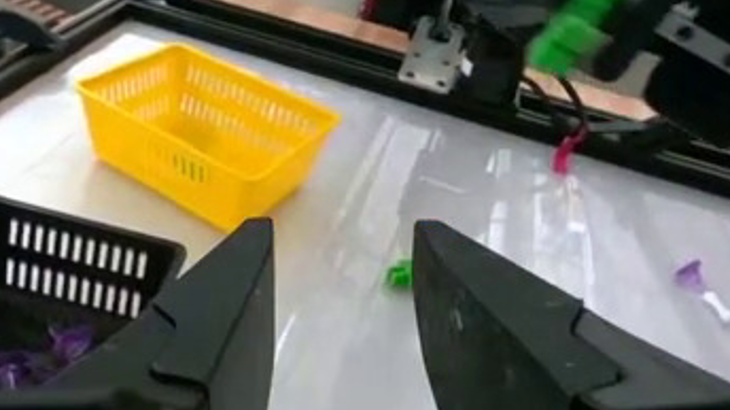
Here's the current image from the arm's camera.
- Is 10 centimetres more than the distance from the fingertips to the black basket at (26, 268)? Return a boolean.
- False
